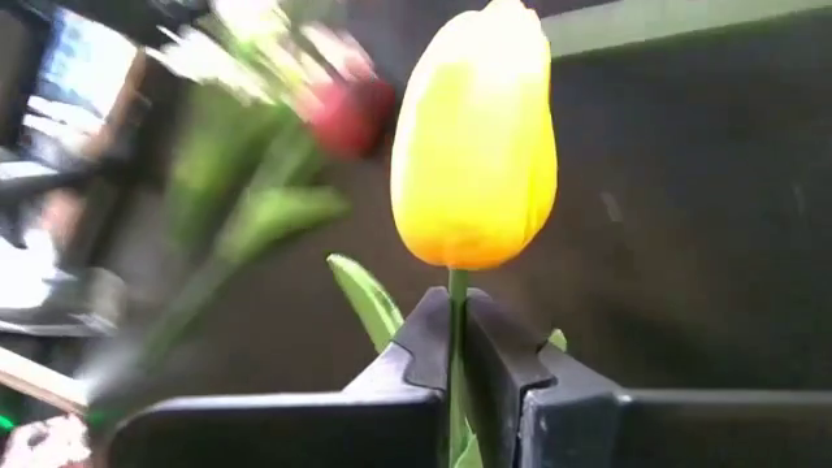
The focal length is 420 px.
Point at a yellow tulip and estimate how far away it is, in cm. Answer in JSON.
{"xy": [475, 157], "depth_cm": 7.4}
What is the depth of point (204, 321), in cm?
32.3
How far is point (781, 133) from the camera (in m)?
0.134
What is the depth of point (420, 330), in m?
0.078
